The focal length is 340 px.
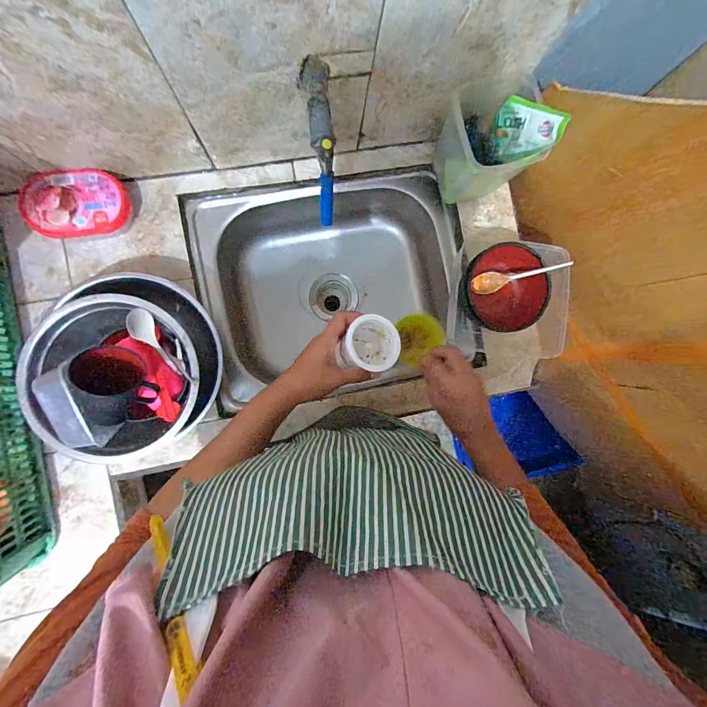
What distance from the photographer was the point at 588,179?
543 millimetres

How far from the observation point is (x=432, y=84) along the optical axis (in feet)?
1.621

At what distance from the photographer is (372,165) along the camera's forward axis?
64.7 centimetres

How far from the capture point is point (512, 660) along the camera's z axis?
0.517ft

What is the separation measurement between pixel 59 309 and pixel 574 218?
83.3 centimetres

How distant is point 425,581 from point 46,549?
68.4cm

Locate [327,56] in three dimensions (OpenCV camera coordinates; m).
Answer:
(-0.031, -0.359, 0.416)

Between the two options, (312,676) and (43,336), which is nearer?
(312,676)

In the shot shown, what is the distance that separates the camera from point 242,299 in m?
0.688

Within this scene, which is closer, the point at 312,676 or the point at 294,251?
the point at 312,676

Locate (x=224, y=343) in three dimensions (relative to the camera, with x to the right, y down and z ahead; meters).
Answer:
(-0.231, -0.017, 0.617)

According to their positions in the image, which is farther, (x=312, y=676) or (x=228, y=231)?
(x=228, y=231)

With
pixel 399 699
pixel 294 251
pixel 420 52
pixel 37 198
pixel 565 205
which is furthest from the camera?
pixel 294 251

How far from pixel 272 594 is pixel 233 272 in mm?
593

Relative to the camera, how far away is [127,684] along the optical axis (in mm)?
154

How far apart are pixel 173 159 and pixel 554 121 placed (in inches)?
22.71

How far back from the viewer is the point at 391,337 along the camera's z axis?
469 mm

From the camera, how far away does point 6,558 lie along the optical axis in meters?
0.498

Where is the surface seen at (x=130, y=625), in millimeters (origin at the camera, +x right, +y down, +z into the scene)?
(-108, 132, 168)

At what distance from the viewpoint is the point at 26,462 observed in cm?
55.5

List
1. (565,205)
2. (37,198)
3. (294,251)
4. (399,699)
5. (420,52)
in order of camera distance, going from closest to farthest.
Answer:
1. (399,699)
2. (420,52)
3. (37,198)
4. (565,205)
5. (294,251)

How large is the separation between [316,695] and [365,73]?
60.4cm

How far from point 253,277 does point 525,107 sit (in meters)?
0.566
